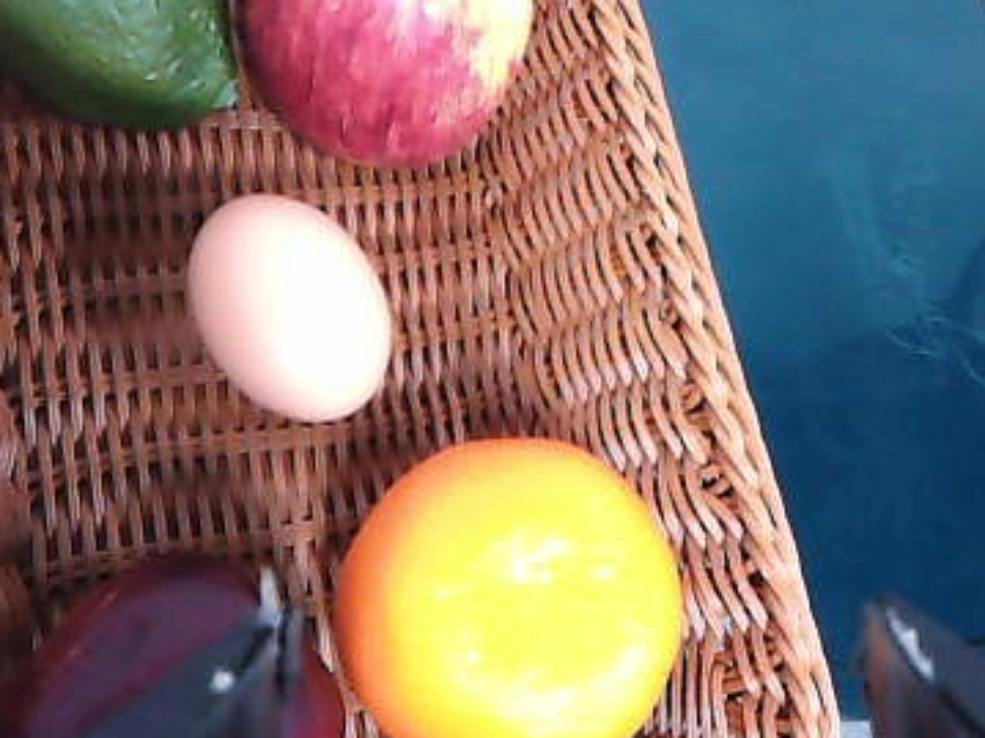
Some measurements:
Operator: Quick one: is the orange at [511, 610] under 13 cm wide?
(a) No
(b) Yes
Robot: b
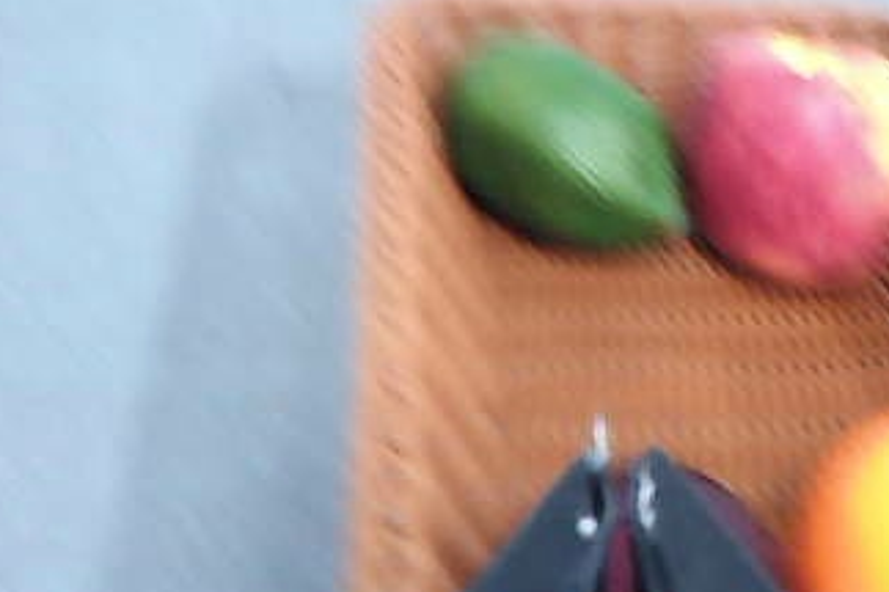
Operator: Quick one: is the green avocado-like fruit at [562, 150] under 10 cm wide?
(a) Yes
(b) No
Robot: a
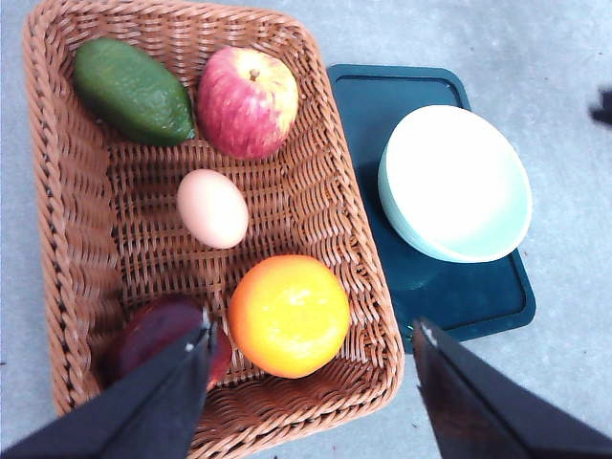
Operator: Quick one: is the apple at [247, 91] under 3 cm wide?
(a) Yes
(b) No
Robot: b
